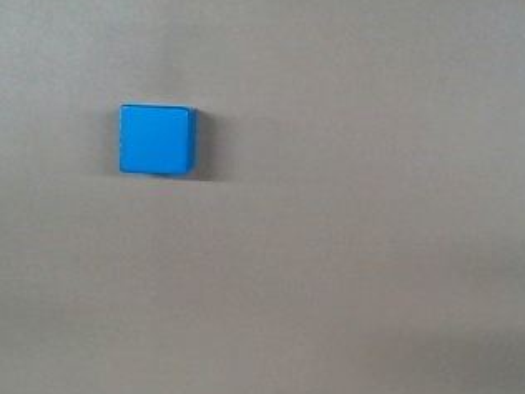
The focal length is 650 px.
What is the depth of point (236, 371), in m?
0.543
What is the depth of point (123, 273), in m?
0.531
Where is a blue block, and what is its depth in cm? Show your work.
Position in the image: (158, 133)
Opposite edges: (120, 140), (195, 140)
Apparent size = 195 − 120 = 75 px
Actual size ≈ 5.3 cm
Distance from the camera = focal length × actual size / apparent size = 650 × 5.3 / 75 = 45.9 cm
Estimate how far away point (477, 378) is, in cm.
53.9
